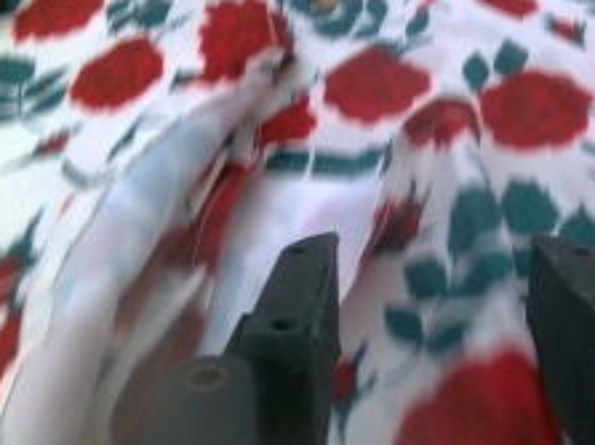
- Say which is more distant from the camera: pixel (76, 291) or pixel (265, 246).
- Pixel (265, 246).
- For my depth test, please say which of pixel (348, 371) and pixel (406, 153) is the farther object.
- Pixel (406, 153).
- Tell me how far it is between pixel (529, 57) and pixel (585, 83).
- 1.9 cm.
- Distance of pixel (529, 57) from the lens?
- 16.7 cm.
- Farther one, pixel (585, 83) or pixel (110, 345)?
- Pixel (585, 83).
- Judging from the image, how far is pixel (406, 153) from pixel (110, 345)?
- 8.5 cm.
